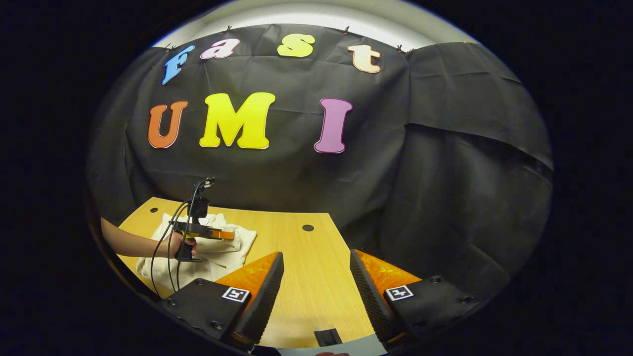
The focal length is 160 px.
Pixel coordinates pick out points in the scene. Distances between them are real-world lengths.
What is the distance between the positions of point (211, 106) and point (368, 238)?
1285 mm

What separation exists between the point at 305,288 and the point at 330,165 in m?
0.640

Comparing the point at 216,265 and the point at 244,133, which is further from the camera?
the point at 244,133

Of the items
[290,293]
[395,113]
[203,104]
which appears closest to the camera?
[290,293]

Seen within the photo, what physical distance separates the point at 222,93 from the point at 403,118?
3.318 ft

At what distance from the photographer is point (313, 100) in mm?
682

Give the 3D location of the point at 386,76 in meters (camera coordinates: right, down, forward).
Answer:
(0.410, -0.716, 0.673)

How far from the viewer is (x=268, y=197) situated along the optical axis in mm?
789

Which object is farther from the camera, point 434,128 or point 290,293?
point 434,128

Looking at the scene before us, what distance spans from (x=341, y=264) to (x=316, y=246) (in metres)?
0.132

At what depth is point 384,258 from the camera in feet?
2.538

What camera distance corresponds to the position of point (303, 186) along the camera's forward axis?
814 mm

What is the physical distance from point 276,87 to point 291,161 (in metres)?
0.441

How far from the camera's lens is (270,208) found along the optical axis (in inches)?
31.90

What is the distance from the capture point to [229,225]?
0.587m

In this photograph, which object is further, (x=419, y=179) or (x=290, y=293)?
(x=419, y=179)

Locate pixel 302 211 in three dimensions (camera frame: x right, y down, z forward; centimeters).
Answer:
(-8.3, 18.2, 86.1)

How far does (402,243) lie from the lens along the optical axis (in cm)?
69.1

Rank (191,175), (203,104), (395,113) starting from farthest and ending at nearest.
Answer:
(395,113) > (191,175) > (203,104)

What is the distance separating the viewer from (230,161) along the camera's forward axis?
2.240 ft

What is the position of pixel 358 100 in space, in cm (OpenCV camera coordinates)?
(21.5, -49.7, 71.5)

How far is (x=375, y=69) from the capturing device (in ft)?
2.177

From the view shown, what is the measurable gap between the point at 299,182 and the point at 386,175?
0.489 m
